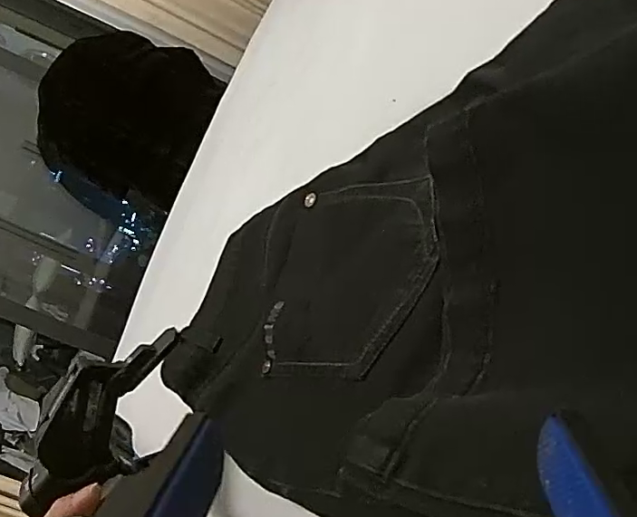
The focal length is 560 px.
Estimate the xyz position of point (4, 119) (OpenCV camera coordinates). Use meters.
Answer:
(-1.567, -0.685, 2.390)

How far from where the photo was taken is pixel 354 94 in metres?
0.555

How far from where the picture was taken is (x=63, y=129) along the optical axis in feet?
5.870

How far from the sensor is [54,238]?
2.515 m

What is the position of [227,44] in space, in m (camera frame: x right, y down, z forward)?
(-0.413, -0.938, 2.313)

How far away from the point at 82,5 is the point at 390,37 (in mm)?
2254

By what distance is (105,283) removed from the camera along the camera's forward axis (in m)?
2.572

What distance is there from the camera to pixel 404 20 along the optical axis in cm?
53.3

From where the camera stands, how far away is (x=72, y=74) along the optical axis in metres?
1.750

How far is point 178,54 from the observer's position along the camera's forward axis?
1856 mm

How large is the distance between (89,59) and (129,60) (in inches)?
5.76

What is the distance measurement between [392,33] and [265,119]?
34.5cm

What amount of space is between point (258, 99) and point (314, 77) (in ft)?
0.885

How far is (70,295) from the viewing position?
254.0 centimetres

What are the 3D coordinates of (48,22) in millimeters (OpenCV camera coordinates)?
(-1362, -1166, 2363)

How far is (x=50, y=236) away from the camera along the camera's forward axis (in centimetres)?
250.7
